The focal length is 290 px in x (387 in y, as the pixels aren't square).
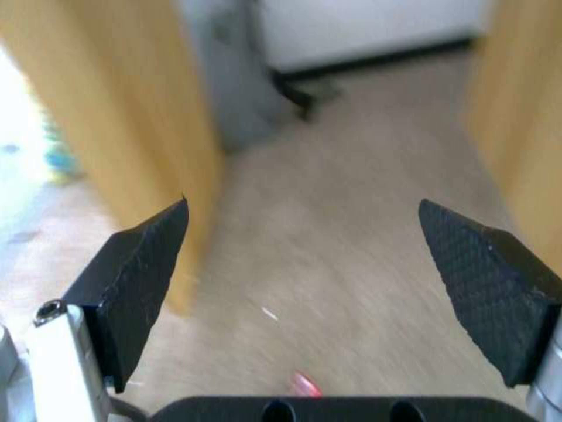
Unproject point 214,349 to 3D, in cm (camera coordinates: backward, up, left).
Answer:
(-54.3, -20.1, 12.9)

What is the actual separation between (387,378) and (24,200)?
1.204 metres

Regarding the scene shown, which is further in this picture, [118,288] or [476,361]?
[476,361]

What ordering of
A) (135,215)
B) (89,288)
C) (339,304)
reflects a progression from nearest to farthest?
(89,288)
(135,215)
(339,304)

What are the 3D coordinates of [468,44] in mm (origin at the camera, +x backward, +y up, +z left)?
(-853, 376, -567)

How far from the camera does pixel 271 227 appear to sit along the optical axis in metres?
0.687

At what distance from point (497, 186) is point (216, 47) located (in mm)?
715

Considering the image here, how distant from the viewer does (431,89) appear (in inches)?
34.31

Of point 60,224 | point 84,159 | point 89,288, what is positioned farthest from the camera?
point 60,224

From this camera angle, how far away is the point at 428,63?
0.890 m

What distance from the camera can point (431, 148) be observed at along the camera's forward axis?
2.388 ft

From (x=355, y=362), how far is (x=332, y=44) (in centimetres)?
71.5

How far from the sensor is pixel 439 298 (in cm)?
51.3

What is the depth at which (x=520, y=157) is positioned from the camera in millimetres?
540

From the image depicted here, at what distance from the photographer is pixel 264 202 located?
739 millimetres

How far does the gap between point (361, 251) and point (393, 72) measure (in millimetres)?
543

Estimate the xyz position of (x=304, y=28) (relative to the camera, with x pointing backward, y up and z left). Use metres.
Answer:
(-0.875, 0.422, -0.069)

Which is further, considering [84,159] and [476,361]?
[476,361]

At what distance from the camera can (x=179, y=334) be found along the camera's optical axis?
1.889 feet

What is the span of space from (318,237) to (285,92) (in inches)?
14.71

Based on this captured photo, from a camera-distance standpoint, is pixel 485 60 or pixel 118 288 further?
pixel 485 60

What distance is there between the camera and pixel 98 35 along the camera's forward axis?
0.381 meters

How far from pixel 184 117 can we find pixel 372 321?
0.479 meters
